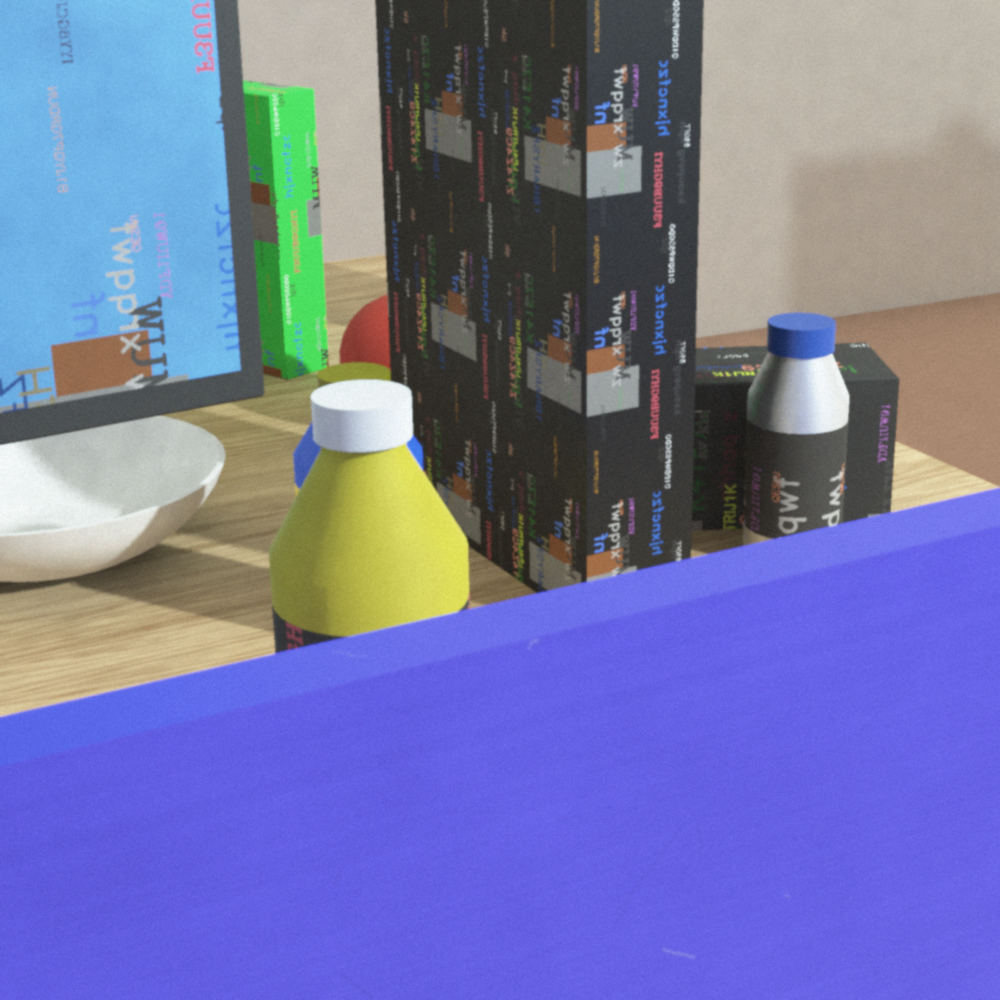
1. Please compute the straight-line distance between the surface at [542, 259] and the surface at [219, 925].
Around 42 centimetres.
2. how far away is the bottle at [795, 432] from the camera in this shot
Looks like 78 centimetres.
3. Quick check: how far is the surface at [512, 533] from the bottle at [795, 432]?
Around 13 centimetres, point to point.
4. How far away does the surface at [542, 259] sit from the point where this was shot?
73 centimetres or so.
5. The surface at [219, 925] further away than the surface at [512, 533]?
nope
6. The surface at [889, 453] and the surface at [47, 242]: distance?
It comes to 43 centimetres.
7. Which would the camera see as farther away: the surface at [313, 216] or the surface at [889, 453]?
It would be the surface at [313, 216].
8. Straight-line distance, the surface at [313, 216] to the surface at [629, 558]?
It comes to 42 centimetres.
